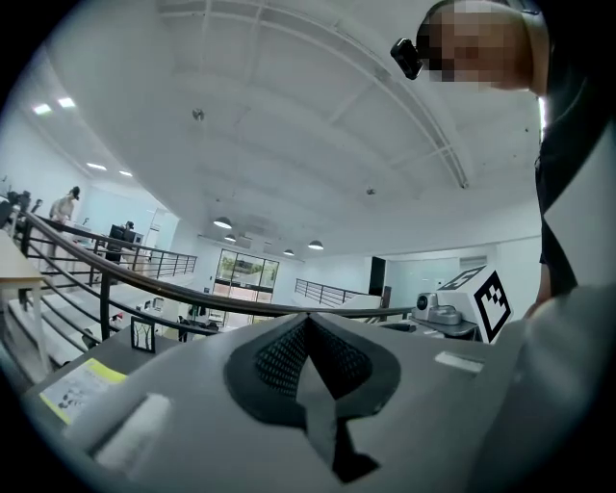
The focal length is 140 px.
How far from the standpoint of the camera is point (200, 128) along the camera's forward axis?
2.069m

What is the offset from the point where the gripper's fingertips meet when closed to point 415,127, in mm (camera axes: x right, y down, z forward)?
(1654, -1834, 1459)

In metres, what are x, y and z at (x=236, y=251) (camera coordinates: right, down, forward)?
(-3.655, 0.454, 7.042)

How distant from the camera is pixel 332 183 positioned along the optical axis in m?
3.493

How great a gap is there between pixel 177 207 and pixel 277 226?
423.4 cm

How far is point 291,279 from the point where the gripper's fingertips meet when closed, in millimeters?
7821

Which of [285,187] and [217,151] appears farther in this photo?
[285,187]

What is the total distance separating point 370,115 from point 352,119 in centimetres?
27.7

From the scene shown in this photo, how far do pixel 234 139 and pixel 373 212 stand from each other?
13.826 ft

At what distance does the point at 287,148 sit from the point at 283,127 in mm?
503

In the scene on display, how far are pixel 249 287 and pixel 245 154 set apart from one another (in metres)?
6.325

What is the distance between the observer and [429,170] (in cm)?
226.5

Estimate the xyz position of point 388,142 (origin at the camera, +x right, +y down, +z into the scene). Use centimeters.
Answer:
(138.8, -173.3, 200.5)

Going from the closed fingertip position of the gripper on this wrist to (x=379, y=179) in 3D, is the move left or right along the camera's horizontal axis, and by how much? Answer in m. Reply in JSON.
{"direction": "right", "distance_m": 1.654}

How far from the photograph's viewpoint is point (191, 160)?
282.9cm

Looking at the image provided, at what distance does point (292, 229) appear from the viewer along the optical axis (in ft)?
21.235

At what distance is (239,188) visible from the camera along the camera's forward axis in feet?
13.726

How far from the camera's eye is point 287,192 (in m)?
4.185

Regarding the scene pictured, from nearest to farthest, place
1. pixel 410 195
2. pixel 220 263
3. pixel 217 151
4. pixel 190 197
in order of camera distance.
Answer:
pixel 217 151, pixel 410 195, pixel 190 197, pixel 220 263

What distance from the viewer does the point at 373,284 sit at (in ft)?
15.540

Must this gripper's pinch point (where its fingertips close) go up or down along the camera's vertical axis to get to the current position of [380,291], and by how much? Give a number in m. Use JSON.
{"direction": "down", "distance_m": 1.723}

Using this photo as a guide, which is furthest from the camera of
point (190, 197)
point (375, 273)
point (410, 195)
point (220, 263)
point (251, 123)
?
point (220, 263)

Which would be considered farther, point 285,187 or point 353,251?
point 353,251

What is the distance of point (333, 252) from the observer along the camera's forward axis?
5.768m

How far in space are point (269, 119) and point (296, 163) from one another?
3.700 feet

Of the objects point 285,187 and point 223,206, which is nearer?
point 285,187

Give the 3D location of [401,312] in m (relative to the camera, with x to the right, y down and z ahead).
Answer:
(1.109, 0.817, 1.436)
